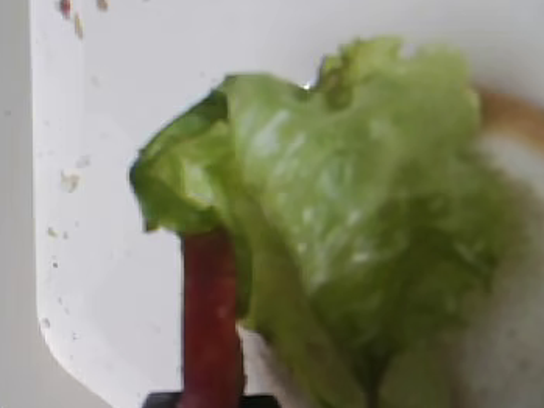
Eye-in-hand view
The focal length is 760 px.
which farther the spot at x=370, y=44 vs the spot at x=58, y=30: The spot at x=58, y=30.
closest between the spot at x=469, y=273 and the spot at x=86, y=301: The spot at x=469, y=273.
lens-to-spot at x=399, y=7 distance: 14.2 centimeters.
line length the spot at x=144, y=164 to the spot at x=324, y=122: 3.2 centimeters.
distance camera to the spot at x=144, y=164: 12.4 centimeters.
